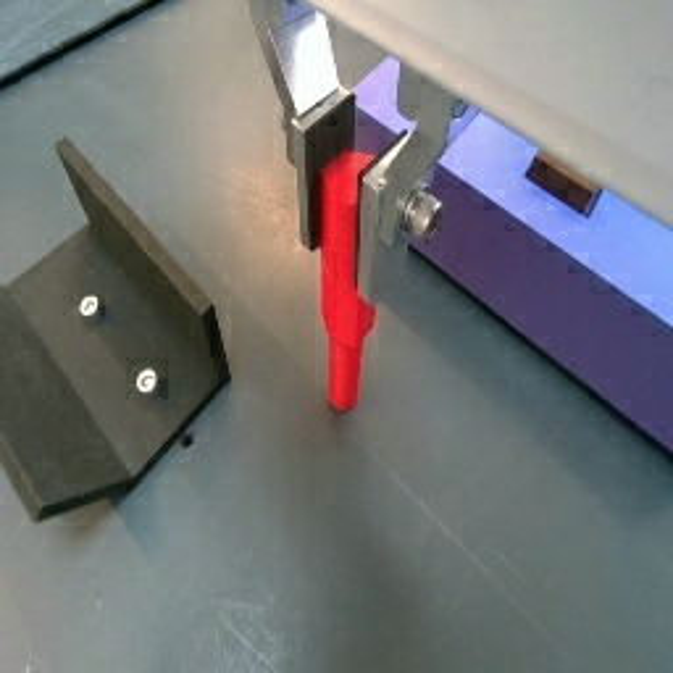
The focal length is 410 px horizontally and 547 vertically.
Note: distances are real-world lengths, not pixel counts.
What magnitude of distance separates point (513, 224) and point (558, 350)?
0.193 feet

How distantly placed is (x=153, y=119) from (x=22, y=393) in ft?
0.593

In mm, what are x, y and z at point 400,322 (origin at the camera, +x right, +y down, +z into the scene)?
(40, -6, 229)

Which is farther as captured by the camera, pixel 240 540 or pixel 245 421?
pixel 245 421

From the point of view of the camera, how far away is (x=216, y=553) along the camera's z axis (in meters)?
0.175

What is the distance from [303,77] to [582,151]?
0.091 metres

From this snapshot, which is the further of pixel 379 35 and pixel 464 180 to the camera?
pixel 464 180

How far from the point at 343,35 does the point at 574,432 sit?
29.5 cm

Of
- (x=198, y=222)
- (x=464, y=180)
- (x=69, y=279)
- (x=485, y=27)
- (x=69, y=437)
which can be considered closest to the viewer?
(x=485, y=27)

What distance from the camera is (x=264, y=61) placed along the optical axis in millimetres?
329

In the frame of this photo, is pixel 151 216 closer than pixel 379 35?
No

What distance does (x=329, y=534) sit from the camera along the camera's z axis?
180mm

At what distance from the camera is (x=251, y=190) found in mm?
268

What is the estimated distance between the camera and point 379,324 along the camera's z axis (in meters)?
0.227

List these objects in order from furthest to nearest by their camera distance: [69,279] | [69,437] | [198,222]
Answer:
[198,222]
[69,279]
[69,437]

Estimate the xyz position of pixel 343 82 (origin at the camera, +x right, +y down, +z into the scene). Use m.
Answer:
(0.011, -0.150, 0.322)

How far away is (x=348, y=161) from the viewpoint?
0.141 meters

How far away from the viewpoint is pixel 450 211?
216mm

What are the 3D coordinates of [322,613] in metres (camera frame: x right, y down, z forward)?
(-0.003, 0.085, 0.167)

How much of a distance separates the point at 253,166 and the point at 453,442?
18.5cm

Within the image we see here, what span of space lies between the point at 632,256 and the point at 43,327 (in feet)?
0.944

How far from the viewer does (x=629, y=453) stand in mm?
201

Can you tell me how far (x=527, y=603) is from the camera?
0.563ft
